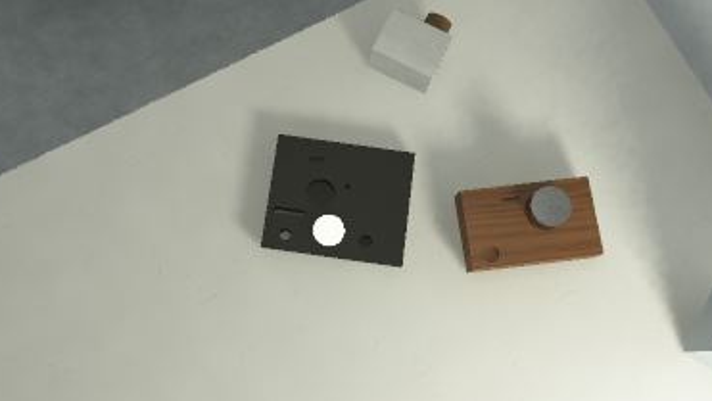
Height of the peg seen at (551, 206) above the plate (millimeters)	32 millimetres
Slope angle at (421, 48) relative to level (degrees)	0°
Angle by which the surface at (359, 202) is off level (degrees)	0°
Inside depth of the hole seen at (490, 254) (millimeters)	6 millimetres
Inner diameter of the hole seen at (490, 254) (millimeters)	21 millimetres
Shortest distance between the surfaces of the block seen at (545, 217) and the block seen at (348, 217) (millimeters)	60 millimetres
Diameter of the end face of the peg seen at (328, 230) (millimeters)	39 millimetres
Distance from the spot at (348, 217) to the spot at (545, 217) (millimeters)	247 millimetres
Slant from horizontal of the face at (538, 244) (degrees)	0°
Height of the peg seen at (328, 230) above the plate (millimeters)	9 millimetres
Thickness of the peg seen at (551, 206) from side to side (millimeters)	50 millimetres
